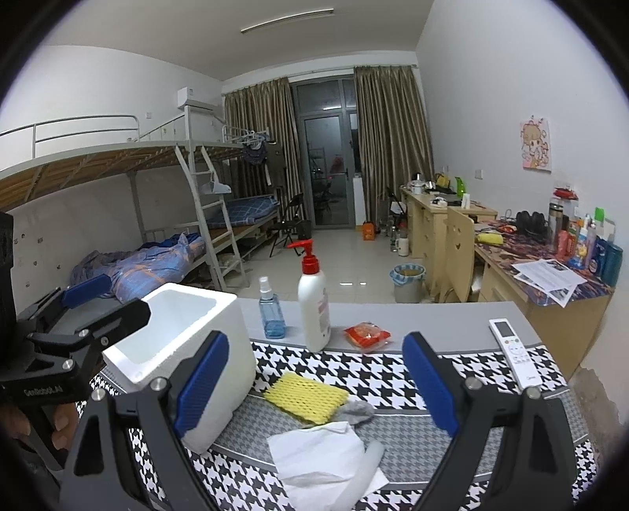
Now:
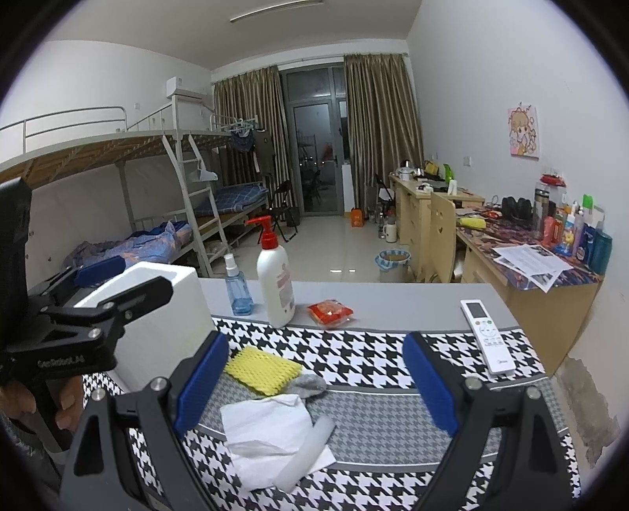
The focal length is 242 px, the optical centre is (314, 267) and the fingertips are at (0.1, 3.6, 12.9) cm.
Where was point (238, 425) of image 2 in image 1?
[288, 455]
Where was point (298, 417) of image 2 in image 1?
[350, 444]
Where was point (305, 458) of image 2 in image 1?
[360, 483]
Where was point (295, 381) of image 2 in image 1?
[344, 408]
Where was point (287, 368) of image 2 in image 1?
[334, 396]
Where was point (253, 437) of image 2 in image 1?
[309, 468]
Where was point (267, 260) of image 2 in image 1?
[309, 286]
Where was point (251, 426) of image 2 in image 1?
[302, 456]
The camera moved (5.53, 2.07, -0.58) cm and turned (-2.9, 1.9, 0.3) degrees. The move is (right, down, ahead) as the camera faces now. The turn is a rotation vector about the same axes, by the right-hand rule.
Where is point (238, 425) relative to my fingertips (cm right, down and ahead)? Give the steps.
Match in image 1: (288, 455)
Lens distortion: too large to triangulate
Depth by eye ~ 23.6 cm
Right of the camera ~ -9.3 cm
Down from the camera ~ 19.1 cm
Offset = (right, down, depth) - fingertips = (-9.3, 19.1, 23.6) - (0.1, 3.6, 12.9) = (-9.4, 15.5, 10.7) cm
If I closed now, would that point be between the fingertips? no
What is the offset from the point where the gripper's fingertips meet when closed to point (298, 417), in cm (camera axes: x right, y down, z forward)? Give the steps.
Match in image 1: (350, 444)
Lens distortion: too large to triangulate
Depth by eye ~ 24.5 cm
Right of the camera ~ -1.9 cm
Down from the camera ~ 17.6 cm
Offset = (right, down, depth) - fingertips = (-1.9, 17.6, 24.5) - (0.1, 3.6, 12.9) = (-2.0, 14.0, 11.6) cm
If I closed now, would that point be between the fingertips? no
